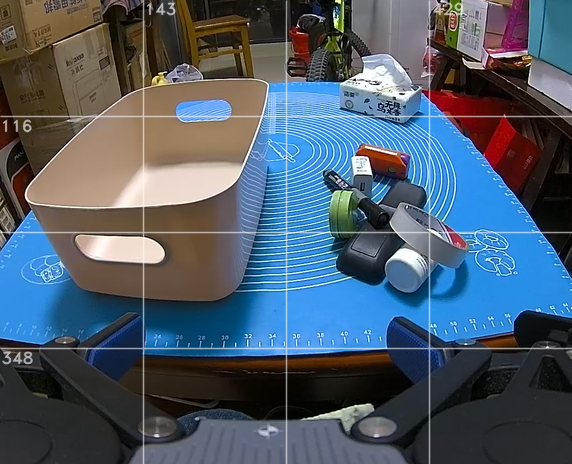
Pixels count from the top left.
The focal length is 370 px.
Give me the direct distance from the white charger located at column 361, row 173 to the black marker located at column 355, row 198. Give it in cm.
5.6 centimetres
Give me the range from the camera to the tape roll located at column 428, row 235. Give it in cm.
30.7 centimetres
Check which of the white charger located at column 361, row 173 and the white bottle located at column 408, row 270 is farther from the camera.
The white charger
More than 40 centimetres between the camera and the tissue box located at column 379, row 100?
Yes
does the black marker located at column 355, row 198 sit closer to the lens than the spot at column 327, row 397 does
No
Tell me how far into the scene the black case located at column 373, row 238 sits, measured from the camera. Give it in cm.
35.5 centimetres
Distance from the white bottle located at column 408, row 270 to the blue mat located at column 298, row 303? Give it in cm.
10.0 centimetres
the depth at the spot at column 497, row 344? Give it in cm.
27.9 centimetres
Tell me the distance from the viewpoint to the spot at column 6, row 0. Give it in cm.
64.0 centimetres
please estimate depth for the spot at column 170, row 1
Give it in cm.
185.4 centimetres
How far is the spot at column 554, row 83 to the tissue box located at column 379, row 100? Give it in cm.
56.7 centimetres
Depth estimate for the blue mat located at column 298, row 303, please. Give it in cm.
32.3 centimetres
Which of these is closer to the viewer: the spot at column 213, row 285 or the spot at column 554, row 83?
The spot at column 213, row 285
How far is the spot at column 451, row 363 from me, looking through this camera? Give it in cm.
8.3 centimetres
